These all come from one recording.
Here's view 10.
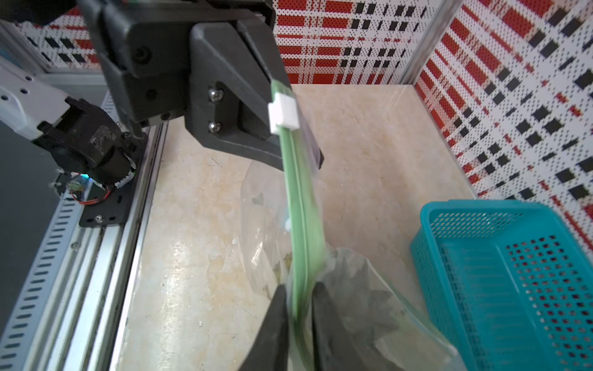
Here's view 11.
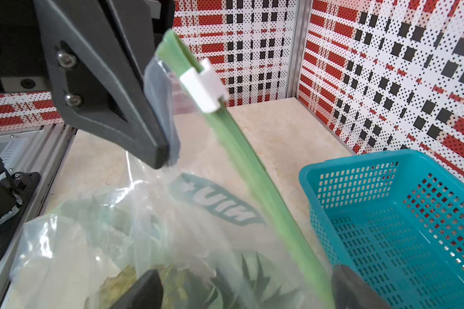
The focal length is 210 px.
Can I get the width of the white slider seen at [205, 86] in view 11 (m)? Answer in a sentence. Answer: The breadth of the white slider seen at [205, 86] in view 11 is about 0.013 metres.
